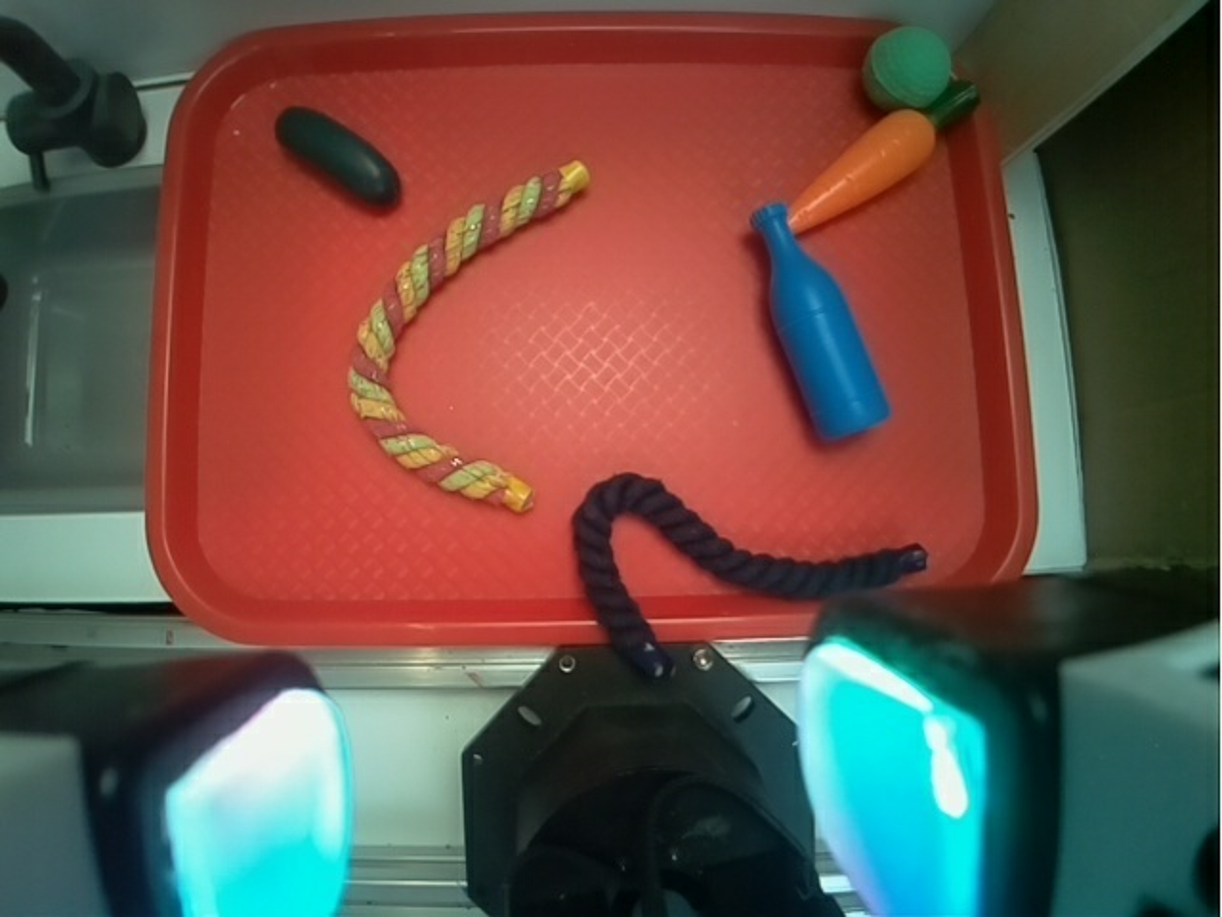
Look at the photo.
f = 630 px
Measured from the camera, the red tray is 27.2 cm away.
The real width of the orange toy carrot is roughly 2.8 cm.
In this image, the depth of the bright blue plastic bottle is roughly 25.8 cm.
